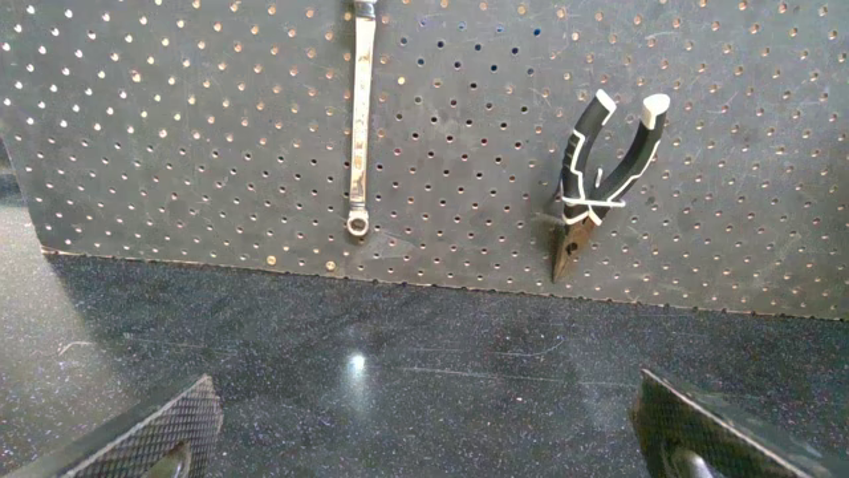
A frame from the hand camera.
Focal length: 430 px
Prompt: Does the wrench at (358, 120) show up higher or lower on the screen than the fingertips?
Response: higher

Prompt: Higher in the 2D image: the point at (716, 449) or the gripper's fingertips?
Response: the gripper's fingertips

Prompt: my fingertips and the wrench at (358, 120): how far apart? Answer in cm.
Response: 25.6

